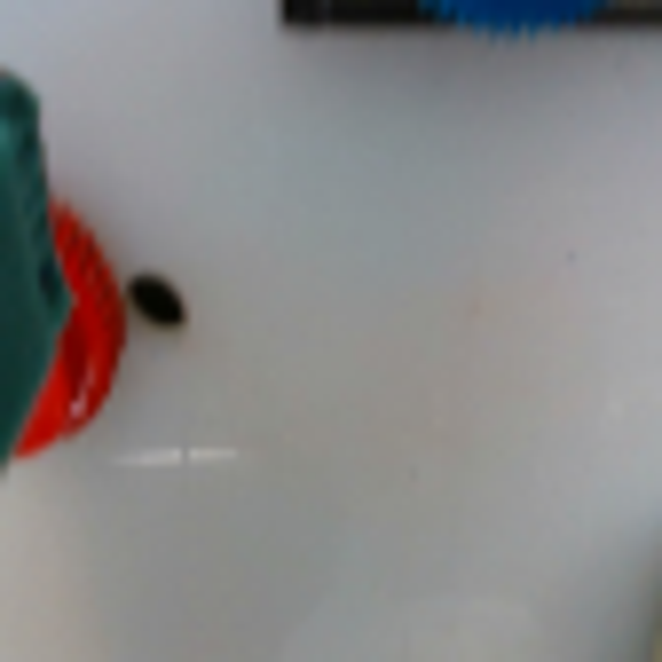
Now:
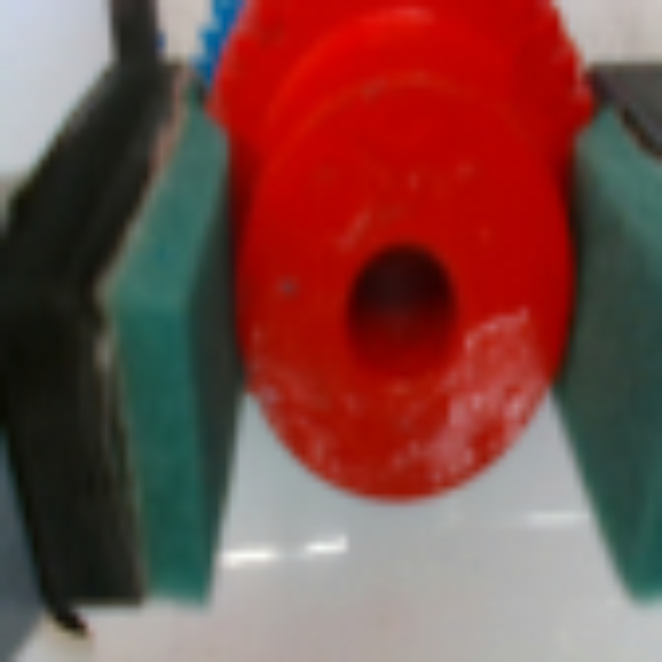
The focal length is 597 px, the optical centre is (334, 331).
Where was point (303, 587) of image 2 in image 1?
out of view
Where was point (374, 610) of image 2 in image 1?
out of view
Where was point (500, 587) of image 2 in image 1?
out of view
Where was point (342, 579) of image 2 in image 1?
out of view
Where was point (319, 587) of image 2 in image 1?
out of view
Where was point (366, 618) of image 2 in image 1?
out of view
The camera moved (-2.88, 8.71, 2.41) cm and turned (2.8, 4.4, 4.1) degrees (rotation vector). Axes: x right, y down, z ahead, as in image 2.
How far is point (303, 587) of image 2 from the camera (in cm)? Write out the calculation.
In image 1: out of view, so can't triangulate
Depth ≈ 27.8 cm
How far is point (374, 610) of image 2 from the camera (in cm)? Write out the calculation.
In image 1: out of view, so can't triangulate
Depth ≈ 28.2 cm
